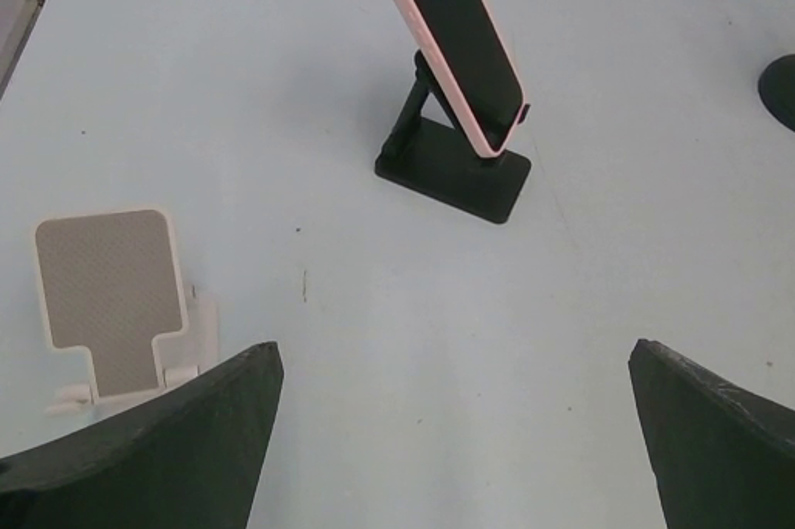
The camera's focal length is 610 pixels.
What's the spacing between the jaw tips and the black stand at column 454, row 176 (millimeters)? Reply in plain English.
Straight-line range from the fingertips to the black stand at column 454, row 176: 342 millimetres.
